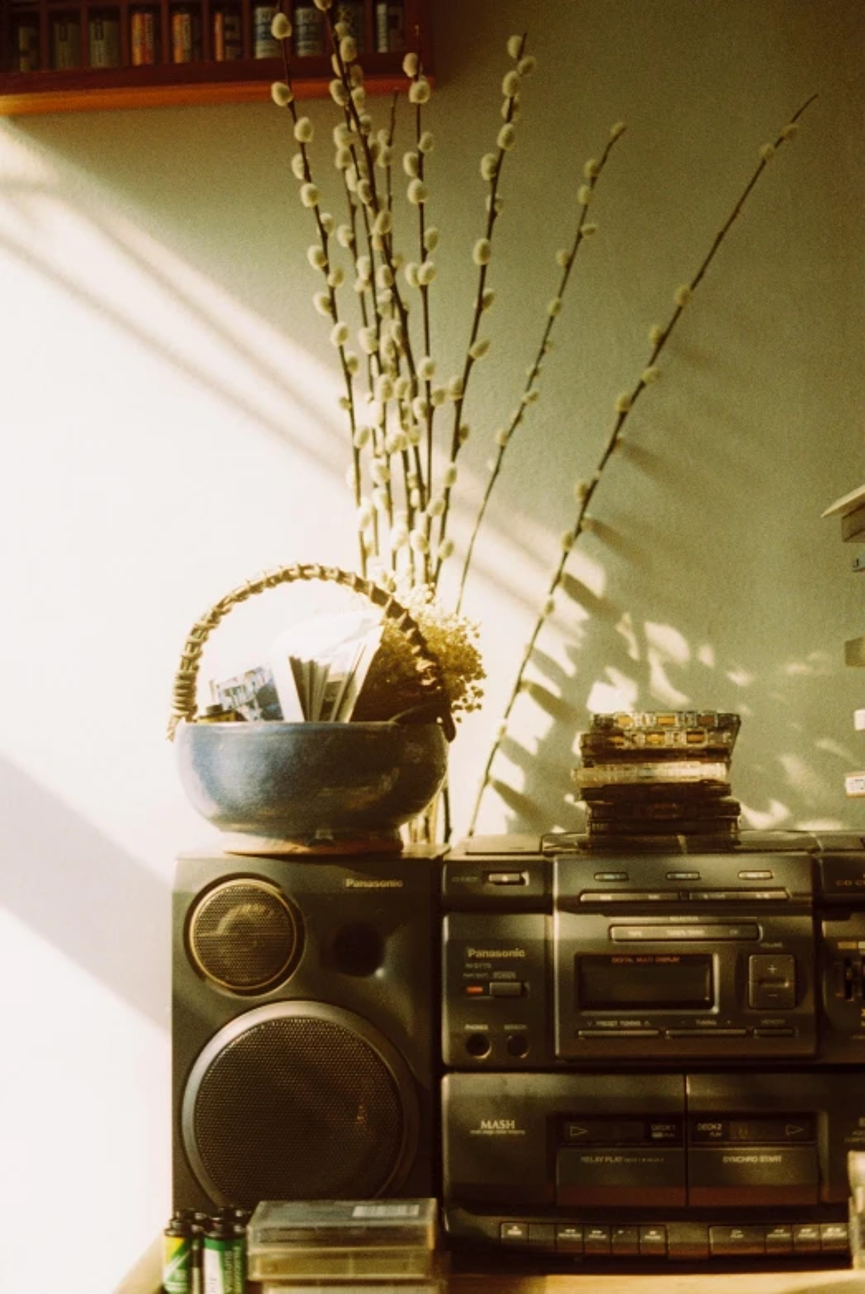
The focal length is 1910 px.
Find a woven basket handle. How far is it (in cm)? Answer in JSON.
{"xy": [288, 578], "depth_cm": 128.5}
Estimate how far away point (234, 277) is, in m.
1.60
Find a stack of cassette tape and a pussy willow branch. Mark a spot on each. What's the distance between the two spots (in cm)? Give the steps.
Stack of cassette tape: at (659, 780), depth: about 134.6 cm
Pussy willow branch: at (617, 437), depth: about 153.8 cm
Difference across the image: about 26.3 cm
Depth difference = 153.8 - 134.6 = 19.2 cm
Distance = sqrt(difference across the image^2 + depth difference^2) = sqrt(26.3^2 + 19.2^2) = 32.6 cm
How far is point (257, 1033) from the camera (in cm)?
123.4
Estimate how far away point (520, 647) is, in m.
1.56
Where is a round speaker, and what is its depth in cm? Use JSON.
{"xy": [298, 1107], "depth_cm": 123.1}
